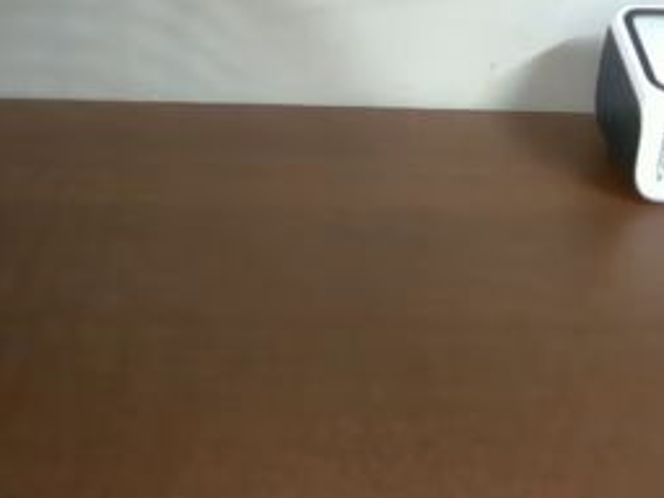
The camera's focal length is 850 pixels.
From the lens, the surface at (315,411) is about 359mm away.
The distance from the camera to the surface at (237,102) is 636mm.
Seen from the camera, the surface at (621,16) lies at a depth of 559mm.
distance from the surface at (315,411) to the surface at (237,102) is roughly 336mm
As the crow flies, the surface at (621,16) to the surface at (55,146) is 386mm.
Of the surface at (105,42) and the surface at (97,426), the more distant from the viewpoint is the surface at (105,42).
